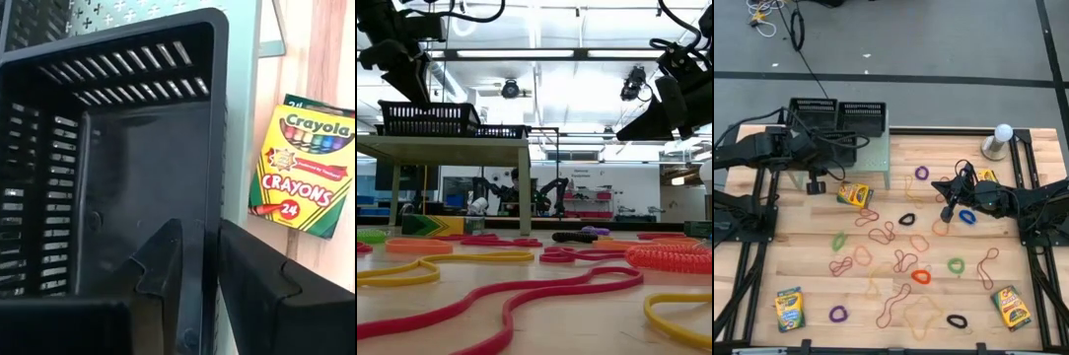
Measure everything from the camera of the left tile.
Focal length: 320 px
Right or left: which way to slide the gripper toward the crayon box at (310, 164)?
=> right
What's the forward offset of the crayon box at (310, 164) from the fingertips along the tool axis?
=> 5.9 inches
